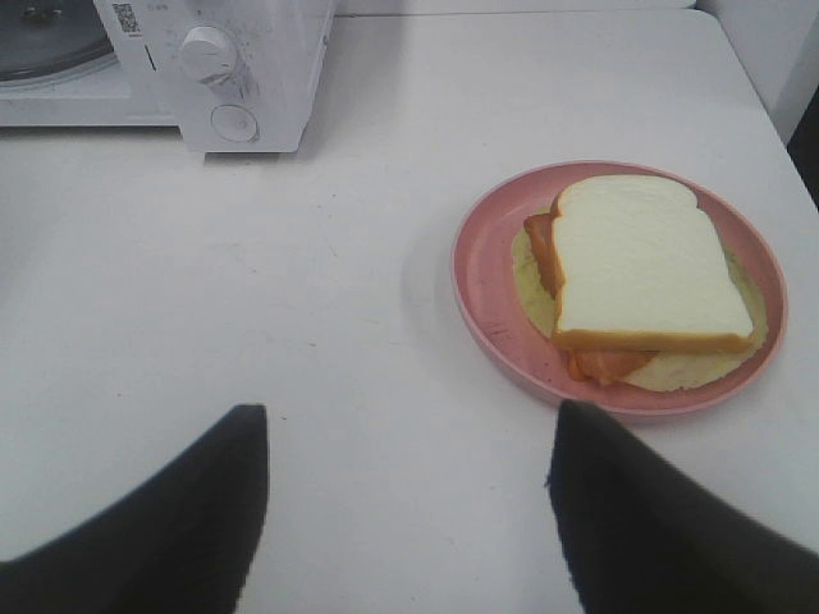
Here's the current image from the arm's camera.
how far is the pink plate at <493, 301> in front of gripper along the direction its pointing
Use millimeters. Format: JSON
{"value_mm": 294}

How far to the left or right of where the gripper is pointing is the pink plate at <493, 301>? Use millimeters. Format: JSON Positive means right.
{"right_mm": 62}

